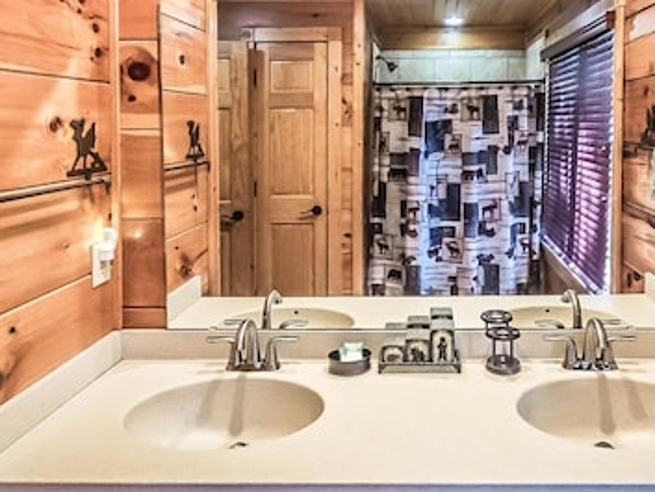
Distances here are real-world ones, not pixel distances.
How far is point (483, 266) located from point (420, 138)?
1.25 feet

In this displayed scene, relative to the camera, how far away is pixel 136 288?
78.4 inches

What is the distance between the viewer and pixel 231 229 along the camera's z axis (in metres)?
1.98

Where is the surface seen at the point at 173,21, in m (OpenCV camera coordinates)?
(-0.39, -0.57, 1.92)

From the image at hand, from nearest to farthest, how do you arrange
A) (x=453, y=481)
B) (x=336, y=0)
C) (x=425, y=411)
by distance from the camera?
(x=453, y=481) → (x=425, y=411) → (x=336, y=0)

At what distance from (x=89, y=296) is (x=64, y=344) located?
0.16m

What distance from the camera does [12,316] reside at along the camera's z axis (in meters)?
1.52

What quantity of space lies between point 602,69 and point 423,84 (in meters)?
0.46

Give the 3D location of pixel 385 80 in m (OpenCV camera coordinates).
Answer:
(0.15, -0.43, 1.87)

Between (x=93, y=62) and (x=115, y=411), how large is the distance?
2.73 feet

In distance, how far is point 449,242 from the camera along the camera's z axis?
193cm

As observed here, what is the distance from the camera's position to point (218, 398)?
5.93ft

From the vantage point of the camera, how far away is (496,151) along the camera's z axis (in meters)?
1.88

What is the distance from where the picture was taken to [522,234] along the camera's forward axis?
6.20 ft

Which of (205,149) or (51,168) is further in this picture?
(205,149)

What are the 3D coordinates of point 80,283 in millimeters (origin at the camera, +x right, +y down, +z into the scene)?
(-571, 86, 1803)

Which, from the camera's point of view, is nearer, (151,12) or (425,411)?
(425,411)

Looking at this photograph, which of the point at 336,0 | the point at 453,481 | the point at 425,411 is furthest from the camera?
the point at 336,0

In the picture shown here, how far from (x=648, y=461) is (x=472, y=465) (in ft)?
1.05

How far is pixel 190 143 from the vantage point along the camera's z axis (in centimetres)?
196

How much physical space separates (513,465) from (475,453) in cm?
8

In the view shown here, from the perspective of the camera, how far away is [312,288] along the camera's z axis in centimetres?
196
